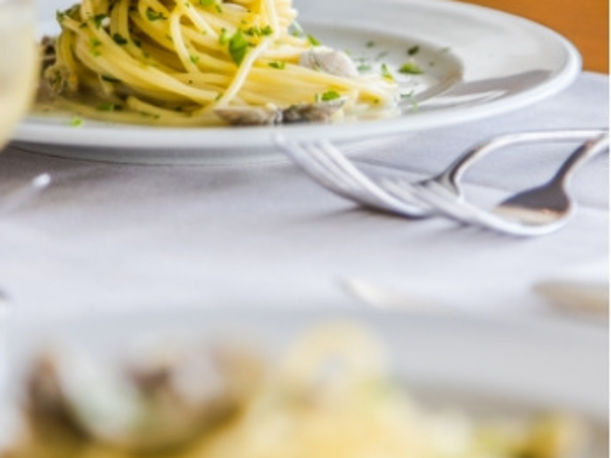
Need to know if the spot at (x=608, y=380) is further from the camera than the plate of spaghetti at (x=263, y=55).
No
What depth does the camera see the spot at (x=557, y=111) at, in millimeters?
It's about 989 millimeters away.
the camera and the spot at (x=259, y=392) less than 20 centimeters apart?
No
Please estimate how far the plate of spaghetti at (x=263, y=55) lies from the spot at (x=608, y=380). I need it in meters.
Roughly 0.436 meters.
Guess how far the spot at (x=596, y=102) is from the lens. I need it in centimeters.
Maybe 100.1 centimeters.
